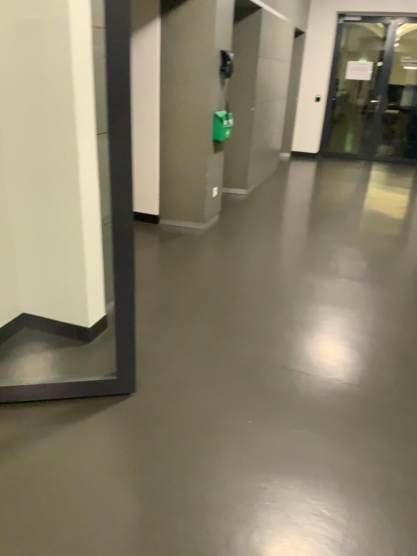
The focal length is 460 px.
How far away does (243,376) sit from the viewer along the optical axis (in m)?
2.39

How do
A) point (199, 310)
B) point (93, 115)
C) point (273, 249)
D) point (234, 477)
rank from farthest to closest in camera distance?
point (273, 249), point (199, 310), point (93, 115), point (234, 477)

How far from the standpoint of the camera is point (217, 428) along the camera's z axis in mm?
2033

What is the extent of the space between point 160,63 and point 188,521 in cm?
365

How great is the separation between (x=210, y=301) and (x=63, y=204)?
123cm

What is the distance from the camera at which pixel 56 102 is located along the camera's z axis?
2.12 m

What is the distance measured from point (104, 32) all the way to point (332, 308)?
2225 millimetres

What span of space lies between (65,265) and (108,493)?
1.22 metres

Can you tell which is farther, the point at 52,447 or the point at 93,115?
the point at 93,115

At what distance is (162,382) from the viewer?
2307mm

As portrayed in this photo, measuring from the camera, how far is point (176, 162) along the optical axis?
4.35m

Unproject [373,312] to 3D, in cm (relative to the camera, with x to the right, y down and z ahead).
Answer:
(111, 27, 309)

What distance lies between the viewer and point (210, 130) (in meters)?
4.29

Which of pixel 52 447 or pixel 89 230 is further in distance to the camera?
pixel 89 230

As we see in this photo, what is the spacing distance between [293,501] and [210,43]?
358cm

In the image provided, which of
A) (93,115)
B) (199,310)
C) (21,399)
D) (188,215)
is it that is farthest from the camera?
(188,215)

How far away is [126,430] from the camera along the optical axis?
199cm

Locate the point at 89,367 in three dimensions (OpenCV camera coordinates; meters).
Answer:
(-0.62, 0.49, 2.39)

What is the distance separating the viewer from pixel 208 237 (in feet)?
14.3

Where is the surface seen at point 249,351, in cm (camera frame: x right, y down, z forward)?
(24, 45, 260)

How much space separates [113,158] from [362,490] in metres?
1.61

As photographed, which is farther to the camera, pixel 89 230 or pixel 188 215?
pixel 188 215

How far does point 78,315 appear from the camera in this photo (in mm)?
2607
